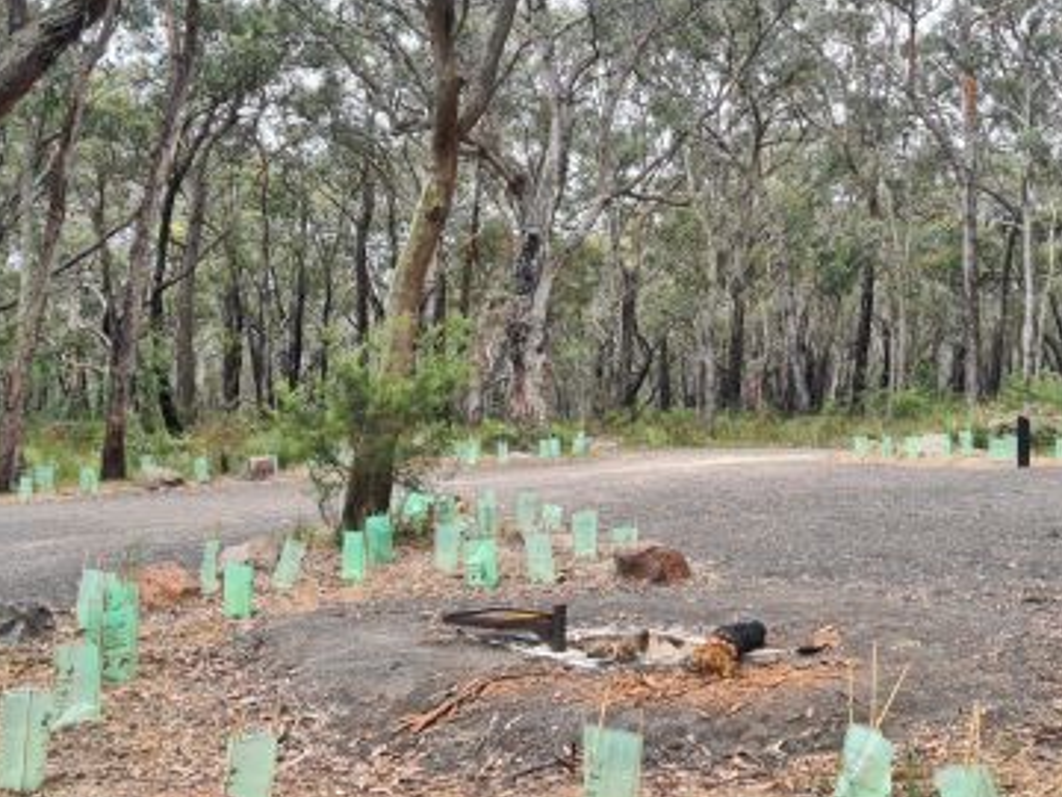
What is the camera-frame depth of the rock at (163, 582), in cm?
662.9
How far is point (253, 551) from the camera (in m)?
7.855
